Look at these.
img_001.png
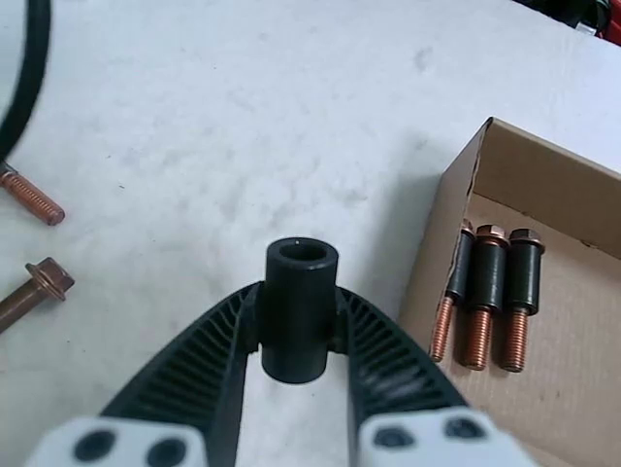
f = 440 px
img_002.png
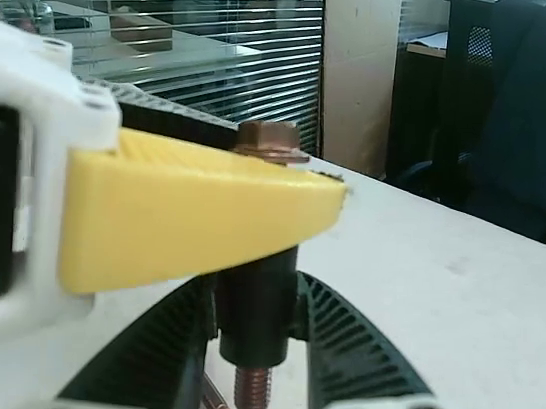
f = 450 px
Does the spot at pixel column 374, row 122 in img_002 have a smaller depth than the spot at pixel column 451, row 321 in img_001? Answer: no
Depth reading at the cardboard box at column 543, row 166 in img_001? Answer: ~22.5 cm
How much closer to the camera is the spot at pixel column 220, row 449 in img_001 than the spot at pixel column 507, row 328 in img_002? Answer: 23.8 cm
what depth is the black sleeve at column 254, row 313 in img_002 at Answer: ~11.9 cm
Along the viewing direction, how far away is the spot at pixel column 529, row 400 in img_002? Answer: ~26.6 cm
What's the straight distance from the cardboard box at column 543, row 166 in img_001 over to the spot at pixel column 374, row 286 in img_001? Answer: ~10.6 cm
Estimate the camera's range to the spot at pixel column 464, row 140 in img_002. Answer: ~62.8 cm
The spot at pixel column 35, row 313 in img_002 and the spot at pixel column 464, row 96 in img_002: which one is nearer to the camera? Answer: the spot at pixel column 35, row 313 in img_002
